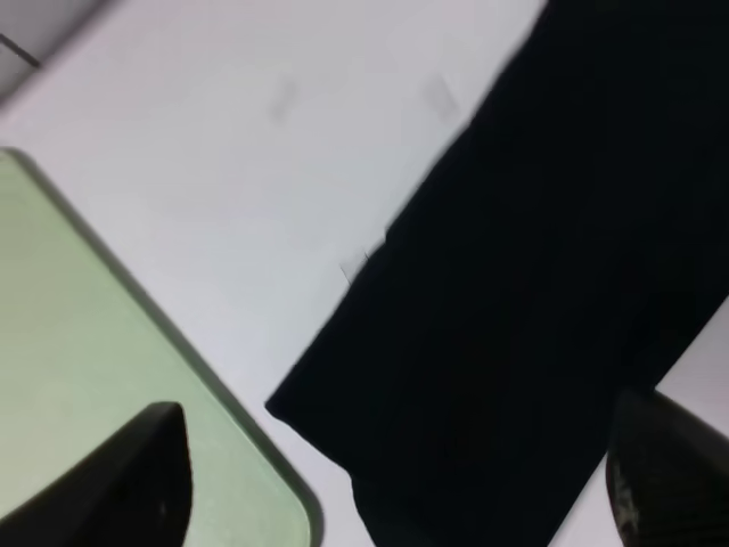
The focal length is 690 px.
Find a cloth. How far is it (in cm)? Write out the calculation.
Location: (550, 270)
Opposite edges: (424, 182), (675, 361)
Apparent size = sqrt((675 - 424)^2 + (361 - 182)^2) = 308 px
Real size ≈ 19.4 cm
Distance from the camera = focal length * real size / apparent size = 690 * 19.4 / 308 = 43.5 cm
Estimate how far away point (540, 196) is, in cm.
44.2
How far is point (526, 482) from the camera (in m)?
0.433
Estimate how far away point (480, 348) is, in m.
0.439
